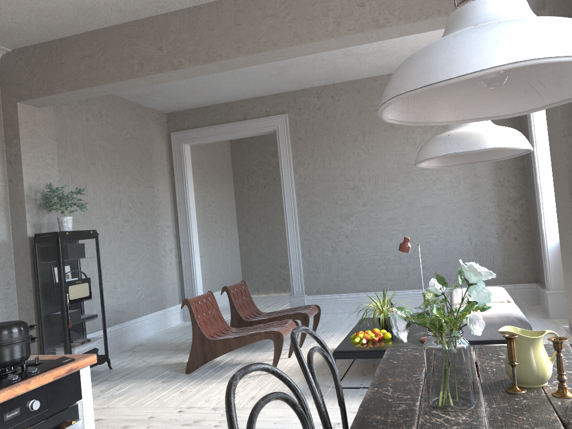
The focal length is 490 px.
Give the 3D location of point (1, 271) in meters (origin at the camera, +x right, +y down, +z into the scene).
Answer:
(-2.93, 0.55, 4.73)

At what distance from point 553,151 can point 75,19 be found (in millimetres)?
4177

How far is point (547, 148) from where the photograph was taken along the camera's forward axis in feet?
18.2

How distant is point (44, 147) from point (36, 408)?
4134 mm

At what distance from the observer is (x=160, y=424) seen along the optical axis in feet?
11.4

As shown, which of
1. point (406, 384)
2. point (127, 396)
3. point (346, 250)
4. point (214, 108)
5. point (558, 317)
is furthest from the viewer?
point (214, 108)

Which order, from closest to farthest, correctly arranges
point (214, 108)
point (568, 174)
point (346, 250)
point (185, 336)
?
point (568, 174), point (185, 336), point (346, 250), point (214, 108)

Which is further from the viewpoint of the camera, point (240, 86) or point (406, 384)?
point (240, 86)

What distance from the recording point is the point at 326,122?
7133 millimetres

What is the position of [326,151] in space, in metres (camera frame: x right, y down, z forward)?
(0.28, -0.91, 7.14)

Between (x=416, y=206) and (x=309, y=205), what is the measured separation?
5.04ft

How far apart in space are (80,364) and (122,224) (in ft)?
16.2

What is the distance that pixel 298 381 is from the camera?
4.16 metres

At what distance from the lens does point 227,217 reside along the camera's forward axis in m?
9.65

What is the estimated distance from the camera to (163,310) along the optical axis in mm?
7189

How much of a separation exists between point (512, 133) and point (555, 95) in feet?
2.12

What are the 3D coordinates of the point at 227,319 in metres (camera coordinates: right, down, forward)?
(-1.21, 1.60, 7.50)

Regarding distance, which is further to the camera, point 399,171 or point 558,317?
point 399,171

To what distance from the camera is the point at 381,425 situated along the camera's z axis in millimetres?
1331

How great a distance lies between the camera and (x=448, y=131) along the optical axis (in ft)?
5.26

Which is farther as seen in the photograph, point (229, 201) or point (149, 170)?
point (229, 201)

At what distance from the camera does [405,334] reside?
147cm

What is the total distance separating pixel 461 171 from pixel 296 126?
2408mm
